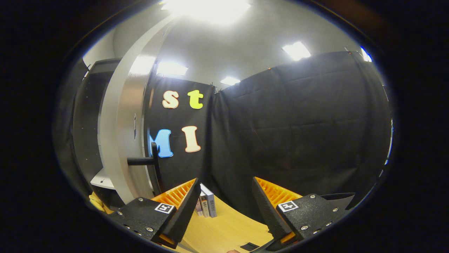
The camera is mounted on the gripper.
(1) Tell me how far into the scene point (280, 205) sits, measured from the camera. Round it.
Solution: About 6 cm
